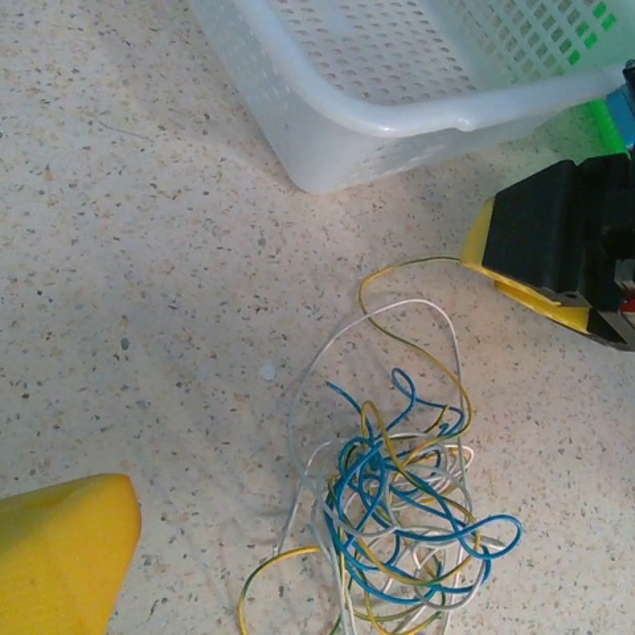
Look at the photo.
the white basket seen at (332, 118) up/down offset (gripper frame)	52 mm up
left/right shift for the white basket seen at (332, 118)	22 mm to the left
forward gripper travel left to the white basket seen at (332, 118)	133 mm
